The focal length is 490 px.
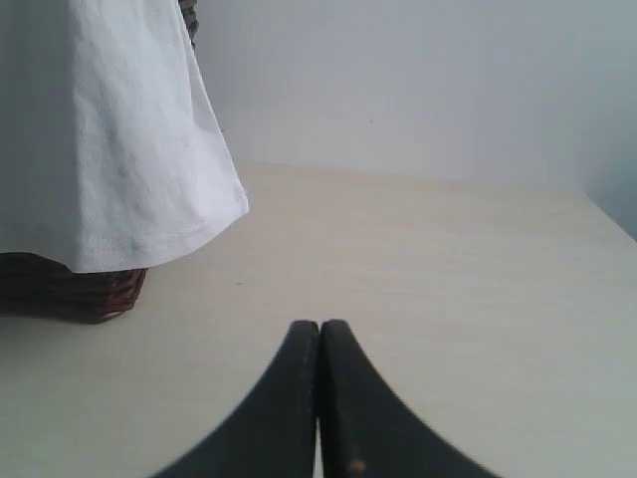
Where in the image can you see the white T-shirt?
[108, 149]

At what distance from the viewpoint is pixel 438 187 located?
26.89 inches

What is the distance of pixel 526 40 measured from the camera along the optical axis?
0.63m

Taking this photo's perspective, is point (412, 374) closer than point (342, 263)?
Yes

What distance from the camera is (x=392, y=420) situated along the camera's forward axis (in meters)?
0.07

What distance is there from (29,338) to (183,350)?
0.340 feet

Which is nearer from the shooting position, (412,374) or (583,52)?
(412,374)

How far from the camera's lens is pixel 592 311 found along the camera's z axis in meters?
0.48

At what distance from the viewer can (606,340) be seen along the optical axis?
443 millimetres

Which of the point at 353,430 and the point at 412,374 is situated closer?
the point at 353,430

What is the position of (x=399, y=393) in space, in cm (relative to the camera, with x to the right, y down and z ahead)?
(5.9, 12.5, 35.2)

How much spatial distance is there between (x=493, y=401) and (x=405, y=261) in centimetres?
17.4

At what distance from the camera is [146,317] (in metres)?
0.38

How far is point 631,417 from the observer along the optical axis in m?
0.36

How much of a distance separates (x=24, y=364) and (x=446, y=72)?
22.32 inches

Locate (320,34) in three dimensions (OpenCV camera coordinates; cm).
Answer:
(0.5, -23.3, 62.3)

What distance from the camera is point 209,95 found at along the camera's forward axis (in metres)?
0.66

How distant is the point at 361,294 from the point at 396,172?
1.036 ft
